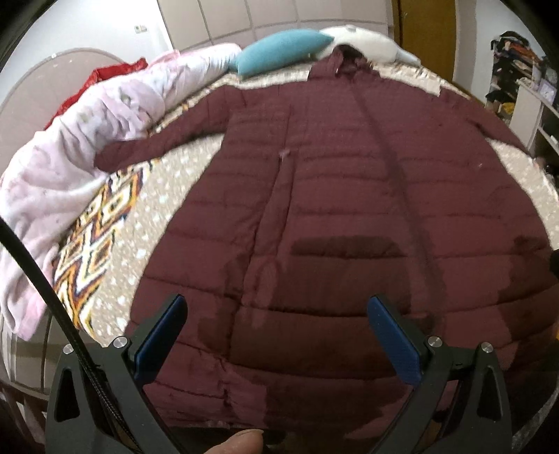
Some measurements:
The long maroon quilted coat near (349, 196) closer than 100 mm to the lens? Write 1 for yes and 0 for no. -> 0
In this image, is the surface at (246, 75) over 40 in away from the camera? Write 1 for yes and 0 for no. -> 0
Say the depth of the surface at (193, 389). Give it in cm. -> 13 cm
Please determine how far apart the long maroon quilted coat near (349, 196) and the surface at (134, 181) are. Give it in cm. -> 38 cm
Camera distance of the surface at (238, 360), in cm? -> 14 cm
